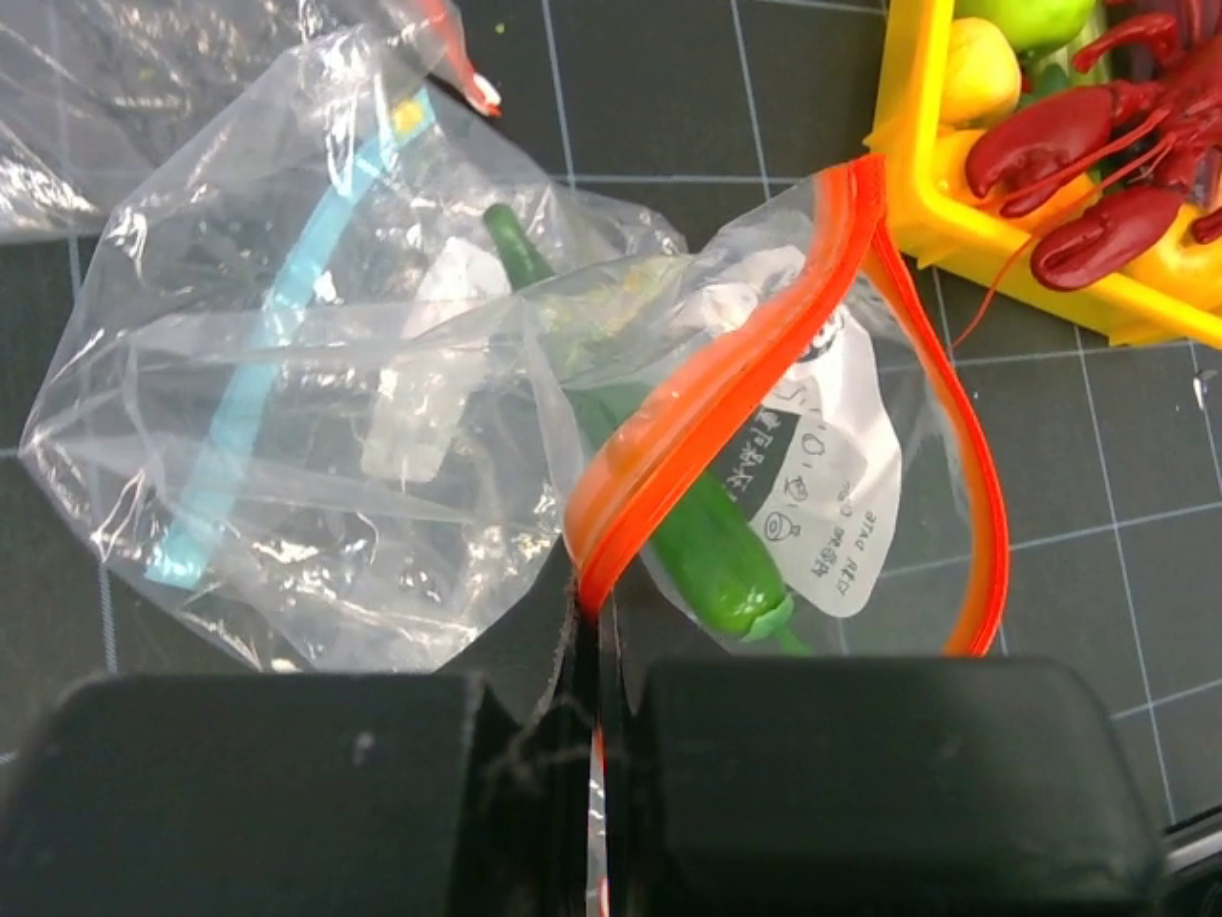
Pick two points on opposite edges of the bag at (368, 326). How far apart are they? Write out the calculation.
Physical size ≈ 23.5 cm
Edges: (179, 616), (495, 134)
Size in the image = √((495 − 179)² + (616 − 134)²) = 576 px
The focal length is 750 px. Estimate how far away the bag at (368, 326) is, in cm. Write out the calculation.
Distance = focal length × physical size / size in the image = 750 × 23.5 / 576 = 30.6 cm
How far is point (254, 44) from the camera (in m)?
0.28
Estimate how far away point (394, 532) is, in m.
0.29
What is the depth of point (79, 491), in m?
0.27
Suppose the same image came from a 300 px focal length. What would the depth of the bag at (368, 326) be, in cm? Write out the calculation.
Distance = focal length × physical size / size in the image = 300 × 23.5 / 576 = 12.2 cm
